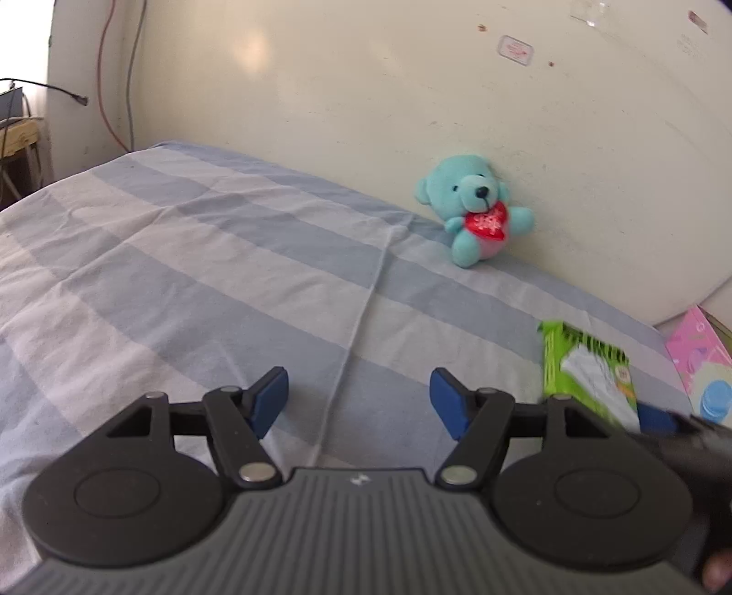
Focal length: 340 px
depth to the point at 310,116	34.7cm
depth to the point at 379,81	30.3cm
depth to the point at 203,28	30.7cm
